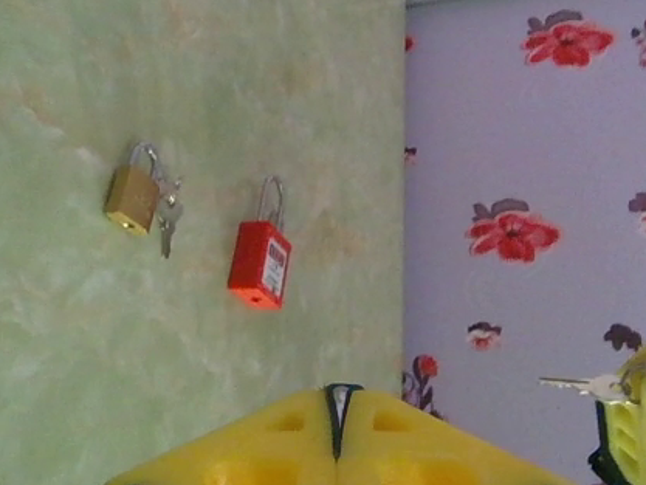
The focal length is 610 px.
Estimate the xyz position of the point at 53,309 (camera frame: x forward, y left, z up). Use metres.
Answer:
(0.243, 0.106, -0.026)

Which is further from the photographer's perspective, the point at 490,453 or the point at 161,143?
the point at 161,143

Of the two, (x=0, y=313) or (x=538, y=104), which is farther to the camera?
(x=538, y=104)

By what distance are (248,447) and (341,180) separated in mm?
504

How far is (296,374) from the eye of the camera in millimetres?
465

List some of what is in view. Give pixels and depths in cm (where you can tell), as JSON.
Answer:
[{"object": "key", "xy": [580, 383]}, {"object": "red padlock", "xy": [259, 262], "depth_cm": 37.0}, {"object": "brass padlock", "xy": [130, 199], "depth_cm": 27.3}]

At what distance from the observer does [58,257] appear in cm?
24.6

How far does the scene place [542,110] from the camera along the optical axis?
81.0 cm

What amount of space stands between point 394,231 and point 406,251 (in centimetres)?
10.6

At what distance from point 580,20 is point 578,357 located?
1.472 feet

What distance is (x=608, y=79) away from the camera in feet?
2.574

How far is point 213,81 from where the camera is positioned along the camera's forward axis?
357 millimetres

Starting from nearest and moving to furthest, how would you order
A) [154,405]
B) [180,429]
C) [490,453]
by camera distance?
[490,453]
[154,405]
[180,429]

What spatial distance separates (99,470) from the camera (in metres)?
0.268

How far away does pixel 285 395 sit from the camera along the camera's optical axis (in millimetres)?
450

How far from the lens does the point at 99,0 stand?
0.267m

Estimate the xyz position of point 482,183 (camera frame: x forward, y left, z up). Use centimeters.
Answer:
(82.5, -21.8, 8.1)

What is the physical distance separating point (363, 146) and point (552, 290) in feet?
1.079
